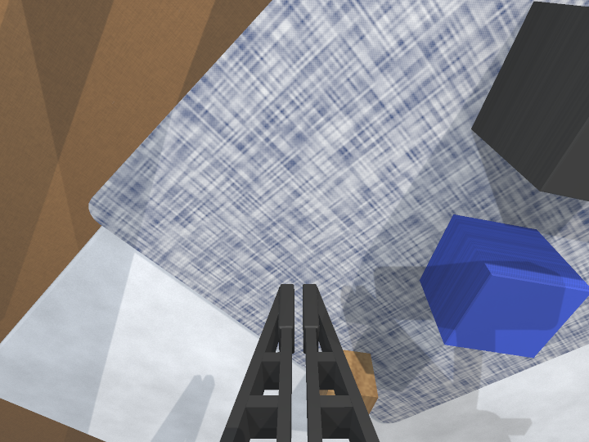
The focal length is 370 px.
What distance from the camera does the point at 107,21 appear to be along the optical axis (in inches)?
28.23

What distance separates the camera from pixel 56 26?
2.373 feet

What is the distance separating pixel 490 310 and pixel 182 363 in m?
0.204

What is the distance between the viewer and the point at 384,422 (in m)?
0.300

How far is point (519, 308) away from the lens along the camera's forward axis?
159 mm

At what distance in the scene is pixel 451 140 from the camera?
16.6 cm

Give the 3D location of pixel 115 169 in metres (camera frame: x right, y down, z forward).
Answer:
(-0.433, -0.124, 0.893)

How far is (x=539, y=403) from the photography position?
0.281m

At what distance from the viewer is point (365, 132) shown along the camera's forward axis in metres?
0.164

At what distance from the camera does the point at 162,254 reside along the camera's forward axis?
205 mm

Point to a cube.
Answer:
[499,287]

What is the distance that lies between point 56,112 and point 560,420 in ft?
3.252

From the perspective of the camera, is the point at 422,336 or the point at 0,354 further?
the point at 0,354

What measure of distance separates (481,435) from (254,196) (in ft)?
0.944

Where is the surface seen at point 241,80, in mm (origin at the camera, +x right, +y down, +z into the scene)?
(-22, -58, 153)

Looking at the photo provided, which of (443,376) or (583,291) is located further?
(443,376)

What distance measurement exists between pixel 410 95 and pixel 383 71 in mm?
16

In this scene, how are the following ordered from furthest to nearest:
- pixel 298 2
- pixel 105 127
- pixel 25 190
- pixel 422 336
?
1. pixel 25 190
2. pixel 105 127
3. pixel 422 336
4. pixel 298 2
